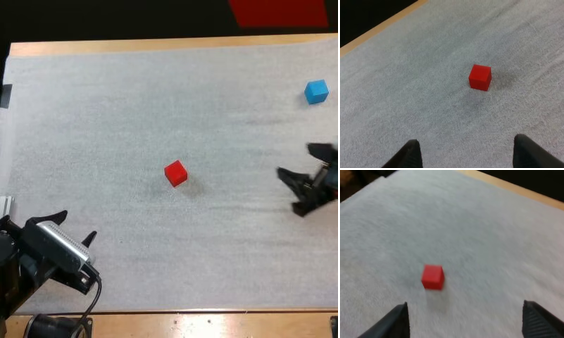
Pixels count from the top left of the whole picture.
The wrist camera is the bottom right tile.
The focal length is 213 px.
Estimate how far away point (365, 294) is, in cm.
47.5
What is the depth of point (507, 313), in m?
0.420
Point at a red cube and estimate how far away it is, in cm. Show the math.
Pixel: (433, 277)
Edge pixels: (432, 289), (433, 265)
Size in pixels = √((433 - 432)² + (289 - 265)²) = 24 px
Real size ≈ 5.3 cm
Distance = focal length · real size / size in pixels = 213 · 5.3 / 24 = 47.0 cm
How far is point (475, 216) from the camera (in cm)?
59.1
